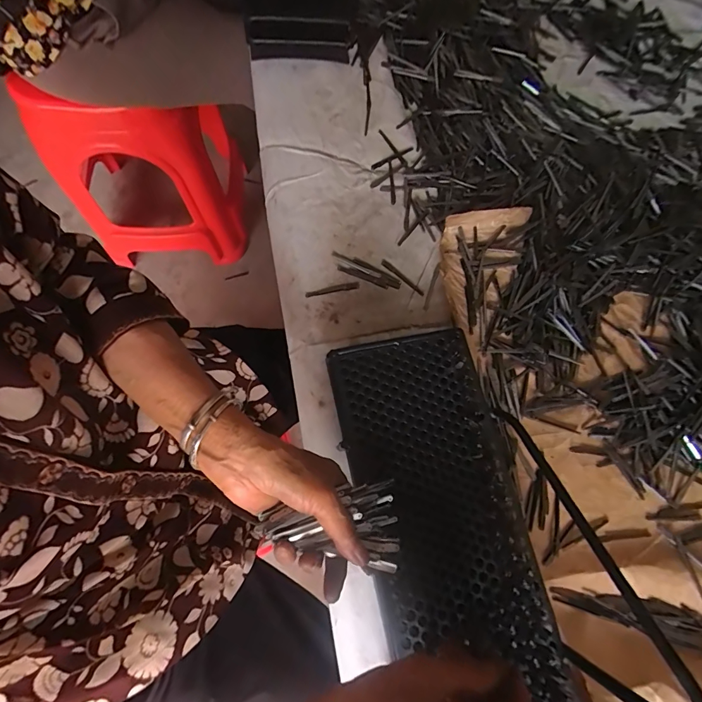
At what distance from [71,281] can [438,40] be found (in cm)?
63.6

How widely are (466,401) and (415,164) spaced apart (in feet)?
1.167

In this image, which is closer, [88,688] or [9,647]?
[9,647]

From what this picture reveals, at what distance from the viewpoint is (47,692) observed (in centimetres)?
33.6

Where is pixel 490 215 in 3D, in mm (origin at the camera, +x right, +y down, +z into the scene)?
(185, -179, 517)

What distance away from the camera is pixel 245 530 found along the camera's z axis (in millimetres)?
493

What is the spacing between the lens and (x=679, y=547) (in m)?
0.428

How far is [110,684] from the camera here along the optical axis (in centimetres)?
36.6

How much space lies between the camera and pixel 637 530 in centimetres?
43.7

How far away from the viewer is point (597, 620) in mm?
402

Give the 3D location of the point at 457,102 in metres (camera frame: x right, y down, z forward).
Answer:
(0.158, -0.367, 0.577)

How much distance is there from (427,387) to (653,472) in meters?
0.294

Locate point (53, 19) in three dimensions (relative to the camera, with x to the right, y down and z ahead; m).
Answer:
(-0.426, -0.474, 0.558)

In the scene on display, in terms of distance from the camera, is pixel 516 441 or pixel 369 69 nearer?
pixel 516 441

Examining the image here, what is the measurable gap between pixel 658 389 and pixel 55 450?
1.995 ft

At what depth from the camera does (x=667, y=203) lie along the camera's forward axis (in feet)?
1.721

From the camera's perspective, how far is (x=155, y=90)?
0.693 metres

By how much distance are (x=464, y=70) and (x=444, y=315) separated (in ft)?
1.297

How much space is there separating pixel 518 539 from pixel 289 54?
0.675 meters

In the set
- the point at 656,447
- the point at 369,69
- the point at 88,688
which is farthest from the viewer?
the point at 369,69

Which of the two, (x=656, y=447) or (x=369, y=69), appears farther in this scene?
(x=369, y=69)

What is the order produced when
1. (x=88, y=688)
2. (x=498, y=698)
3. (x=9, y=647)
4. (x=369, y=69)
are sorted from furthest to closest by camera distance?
(x=369, y=69) > (x=88, y=688) > (x=9, y=647) > (x=498, y=698)

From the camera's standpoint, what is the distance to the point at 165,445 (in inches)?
14.56
